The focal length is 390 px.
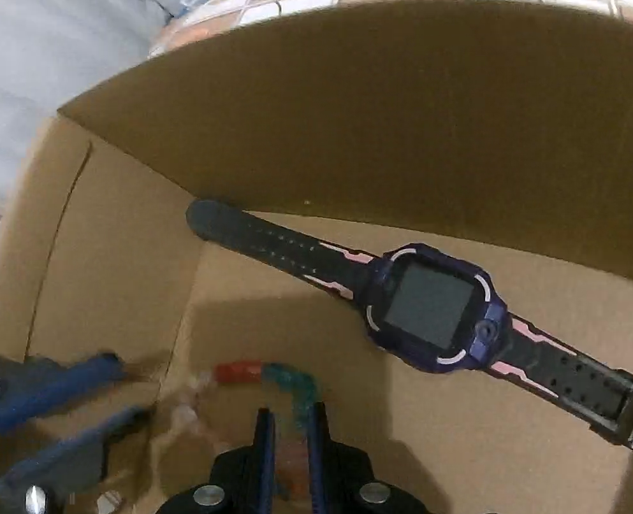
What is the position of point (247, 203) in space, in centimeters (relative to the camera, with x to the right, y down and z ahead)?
(-3.5, -2.8, 19.8)

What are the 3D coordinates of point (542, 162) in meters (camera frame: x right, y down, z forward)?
(0.058, -0.027, 0.088)

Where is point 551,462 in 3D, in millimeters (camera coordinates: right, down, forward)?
(91, 72, 114)

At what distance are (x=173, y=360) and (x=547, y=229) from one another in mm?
195

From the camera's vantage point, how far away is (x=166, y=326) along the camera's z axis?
0.662ft

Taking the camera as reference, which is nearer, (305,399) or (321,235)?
(305,399)

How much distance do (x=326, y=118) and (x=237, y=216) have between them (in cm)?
10.7

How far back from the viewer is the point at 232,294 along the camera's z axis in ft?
0.66

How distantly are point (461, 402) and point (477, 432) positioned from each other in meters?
0.01

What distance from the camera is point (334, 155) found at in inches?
5.07

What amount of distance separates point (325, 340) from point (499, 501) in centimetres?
10.2

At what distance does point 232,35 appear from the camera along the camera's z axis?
0.278ft

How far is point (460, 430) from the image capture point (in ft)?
0.44

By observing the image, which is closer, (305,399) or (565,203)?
(565,203)

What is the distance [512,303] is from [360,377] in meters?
0.07

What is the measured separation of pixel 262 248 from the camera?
0.641 feet

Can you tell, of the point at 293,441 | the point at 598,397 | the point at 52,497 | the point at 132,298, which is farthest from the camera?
the point at 132,298

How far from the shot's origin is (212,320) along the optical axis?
202 mm

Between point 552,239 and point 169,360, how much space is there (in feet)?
0.65

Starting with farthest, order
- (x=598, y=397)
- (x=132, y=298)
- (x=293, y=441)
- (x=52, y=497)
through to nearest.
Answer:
(x=132, y=298) → (x=293, y=441) → (x=598, y=397) → (x=52, y=497)

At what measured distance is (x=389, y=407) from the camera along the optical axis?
5.85 inches

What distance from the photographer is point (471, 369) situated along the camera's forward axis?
13.7cm

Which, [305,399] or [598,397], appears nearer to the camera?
[598,397]
